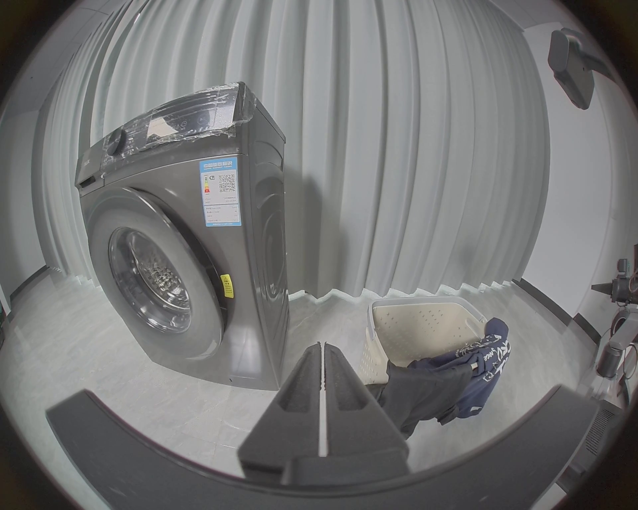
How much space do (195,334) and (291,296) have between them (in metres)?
0.713

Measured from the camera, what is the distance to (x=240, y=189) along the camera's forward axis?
0.248 metres

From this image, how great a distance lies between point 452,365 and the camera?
13.56 inches

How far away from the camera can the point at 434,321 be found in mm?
533

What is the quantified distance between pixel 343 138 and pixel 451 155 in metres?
0.636

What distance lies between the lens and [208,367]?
446 millimetres

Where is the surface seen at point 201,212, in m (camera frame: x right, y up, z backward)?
(-0.197, 0.072, -0.256)

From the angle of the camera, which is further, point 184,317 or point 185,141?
point 184,317

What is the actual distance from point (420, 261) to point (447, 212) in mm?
338

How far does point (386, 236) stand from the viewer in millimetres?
910

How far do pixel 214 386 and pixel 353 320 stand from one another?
0.712m

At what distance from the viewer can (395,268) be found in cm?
100.8

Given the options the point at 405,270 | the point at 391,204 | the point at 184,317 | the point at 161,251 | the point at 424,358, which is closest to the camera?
the point at 161,251

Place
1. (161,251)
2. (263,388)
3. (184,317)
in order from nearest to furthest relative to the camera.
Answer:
(161,251) < (184,317) < (263,388)

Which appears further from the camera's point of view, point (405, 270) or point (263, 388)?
point (405, 270)

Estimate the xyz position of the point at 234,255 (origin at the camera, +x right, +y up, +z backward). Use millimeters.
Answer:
(-149, -2, -290)

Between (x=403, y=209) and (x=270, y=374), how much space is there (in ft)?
2.932

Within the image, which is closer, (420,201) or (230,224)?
(230,224)

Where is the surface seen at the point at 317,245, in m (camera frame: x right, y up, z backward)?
(-0.008, 0.043, -0.880)

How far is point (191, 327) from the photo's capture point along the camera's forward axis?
1.104ft

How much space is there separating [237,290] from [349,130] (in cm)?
83.8

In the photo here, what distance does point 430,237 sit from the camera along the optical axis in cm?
91.7

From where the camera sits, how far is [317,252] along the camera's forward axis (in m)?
0.891
